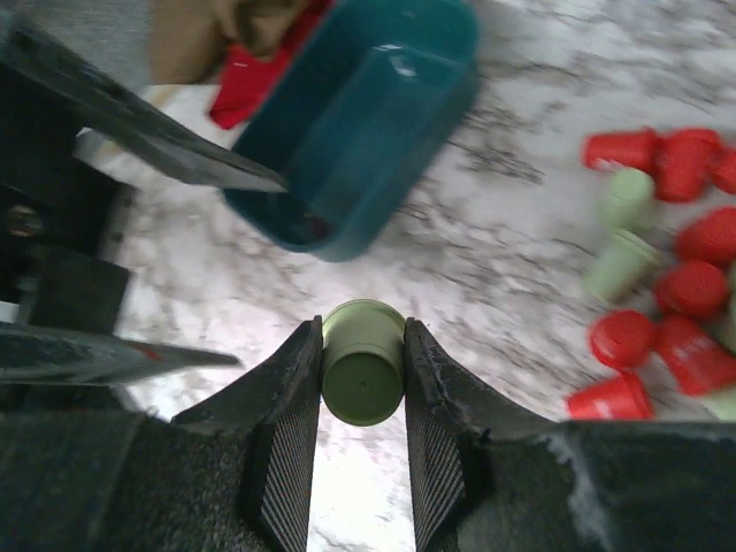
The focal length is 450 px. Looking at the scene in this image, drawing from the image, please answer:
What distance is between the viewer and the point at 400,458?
0.333 metres

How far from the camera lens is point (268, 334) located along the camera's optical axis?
41.3cm

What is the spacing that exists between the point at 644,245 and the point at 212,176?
25.5 centimetres

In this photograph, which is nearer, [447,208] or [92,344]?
[92,344]

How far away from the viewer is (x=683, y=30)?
0.340m

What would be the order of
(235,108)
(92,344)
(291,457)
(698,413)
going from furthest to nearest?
(235,108) → (698,413) → (92,344) → (291,457)

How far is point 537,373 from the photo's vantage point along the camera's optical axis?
0.311m

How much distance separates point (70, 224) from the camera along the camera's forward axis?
21.7 cm

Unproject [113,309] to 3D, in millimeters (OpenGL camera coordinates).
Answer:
(-131, -16, -229)

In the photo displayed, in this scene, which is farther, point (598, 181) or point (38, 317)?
point (598, 181)

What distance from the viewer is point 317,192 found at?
44.0cm

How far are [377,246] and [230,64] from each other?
310 mm

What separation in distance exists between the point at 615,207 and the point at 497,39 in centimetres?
21.4

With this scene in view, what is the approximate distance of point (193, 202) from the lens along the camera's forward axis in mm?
509

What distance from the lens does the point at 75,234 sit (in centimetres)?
22.0

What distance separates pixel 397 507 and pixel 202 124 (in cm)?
47.3

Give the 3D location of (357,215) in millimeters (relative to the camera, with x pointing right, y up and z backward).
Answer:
(-10, 46, -331)
